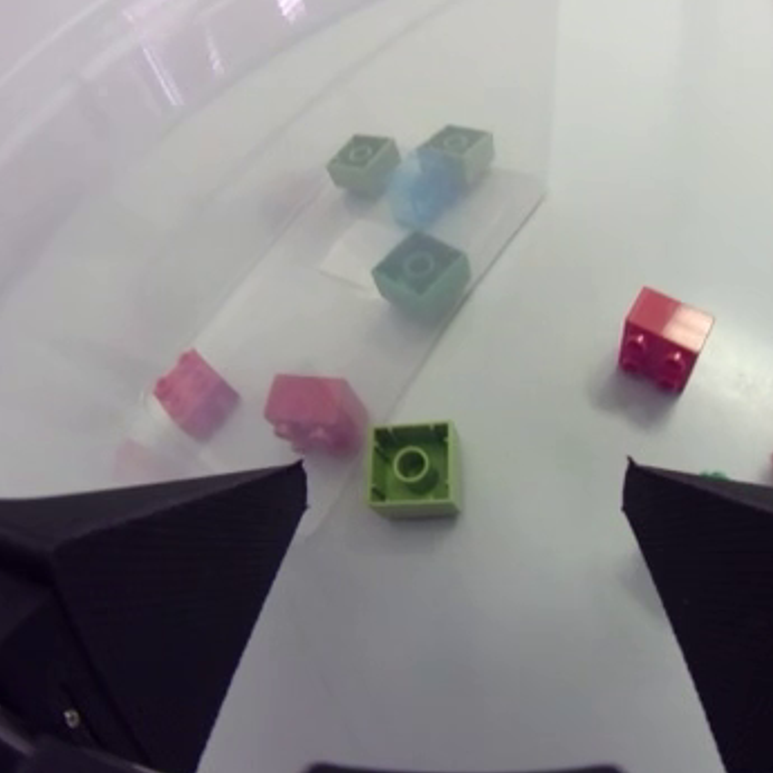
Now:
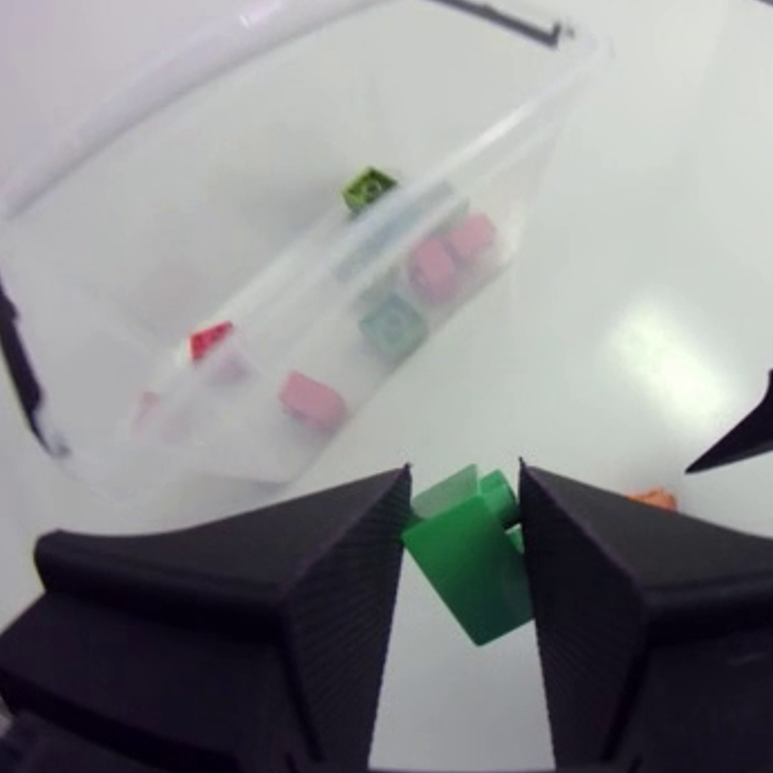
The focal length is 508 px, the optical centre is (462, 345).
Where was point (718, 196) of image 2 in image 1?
[748, 95]
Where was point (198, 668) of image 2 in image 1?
on the gripper
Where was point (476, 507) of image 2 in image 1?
moved
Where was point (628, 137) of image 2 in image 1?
[632, 65]
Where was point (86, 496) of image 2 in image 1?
hidden
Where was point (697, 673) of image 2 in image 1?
on the gripper
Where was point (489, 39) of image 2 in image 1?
out of view
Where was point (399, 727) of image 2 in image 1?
out of view
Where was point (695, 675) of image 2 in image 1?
on the gripper
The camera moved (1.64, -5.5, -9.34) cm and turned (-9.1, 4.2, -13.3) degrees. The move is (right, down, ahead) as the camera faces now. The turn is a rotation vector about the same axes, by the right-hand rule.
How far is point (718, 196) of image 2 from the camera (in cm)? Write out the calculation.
Match in image 1: (748, 95)
Lens distortion: too large to triangulate
Estimated depth: about 38.7 cm
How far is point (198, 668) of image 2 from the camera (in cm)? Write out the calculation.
Match in image 1: it moves with the camera, so can't triangulate
Estimated depth: about 3.7 cm
